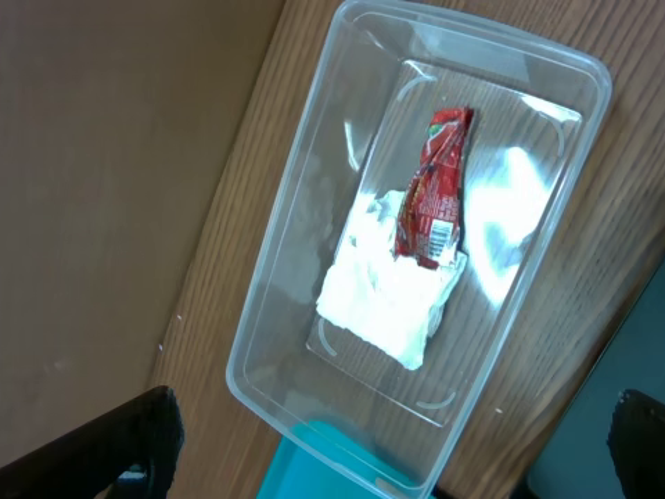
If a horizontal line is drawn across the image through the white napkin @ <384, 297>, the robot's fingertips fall below it.
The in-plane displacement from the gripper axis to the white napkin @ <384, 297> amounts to 1.0cm left and 13.0cm down.
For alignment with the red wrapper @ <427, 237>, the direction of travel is right.
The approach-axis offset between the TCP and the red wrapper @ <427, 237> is 25.6cm.
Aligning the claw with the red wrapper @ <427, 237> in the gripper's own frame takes 2.5cm right and 7.0cm down.
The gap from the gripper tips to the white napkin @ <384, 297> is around 29.5cm.
